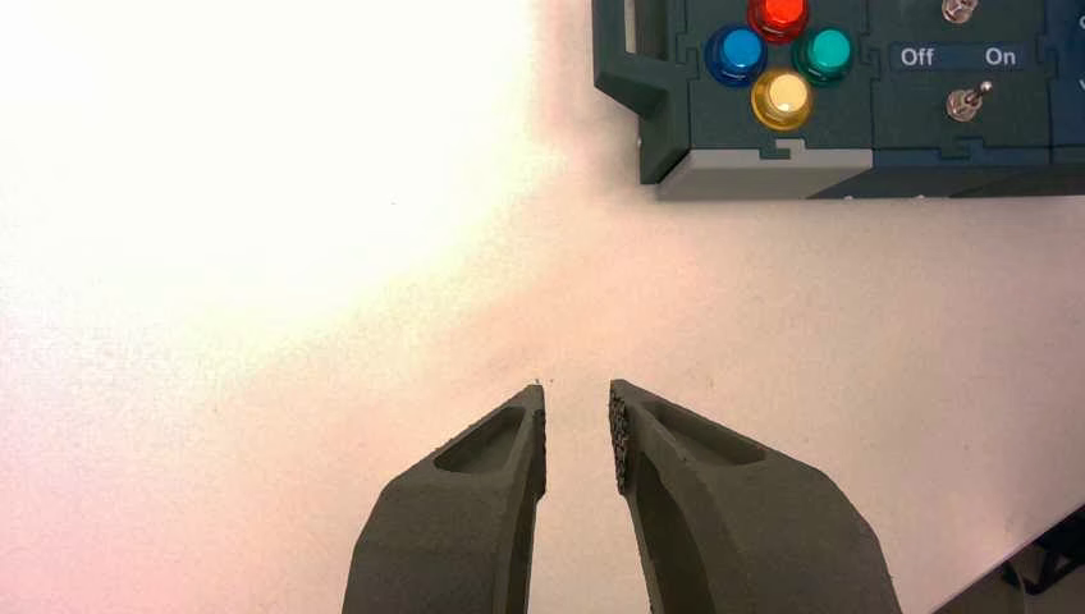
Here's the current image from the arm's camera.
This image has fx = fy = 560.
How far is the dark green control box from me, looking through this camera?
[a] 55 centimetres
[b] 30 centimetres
b

